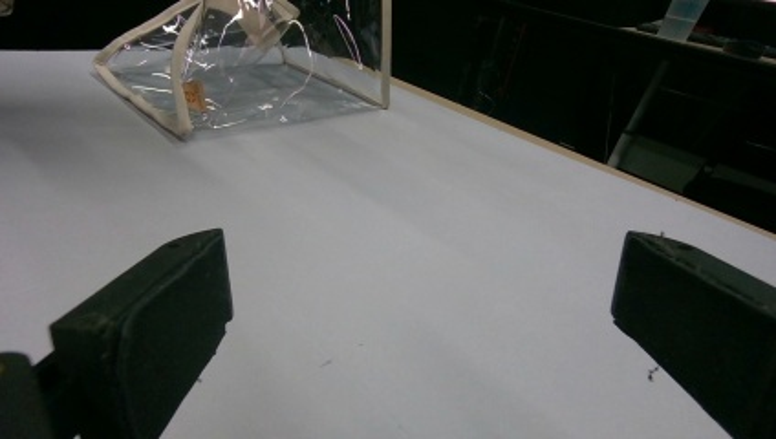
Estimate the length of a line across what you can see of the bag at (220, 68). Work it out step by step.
Actual size ≈ 30.8 cm
Opposite edges: (96, 68), (388, 68)
Size in pixels = 388 - 96 = 292 px
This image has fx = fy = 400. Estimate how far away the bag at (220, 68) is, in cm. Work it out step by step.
Distance from the camera = focal length · actual size / size in pixels = 400 · 30.8 / 292 = 42.2 cm
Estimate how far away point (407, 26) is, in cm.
164.8
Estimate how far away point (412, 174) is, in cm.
34.4
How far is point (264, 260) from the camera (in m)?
0.226
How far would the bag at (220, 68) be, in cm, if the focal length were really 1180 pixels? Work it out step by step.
Distance from the camera = focal length · actual size / size in pixels = 1180 · 30.8 / 292 = 124.5 cm
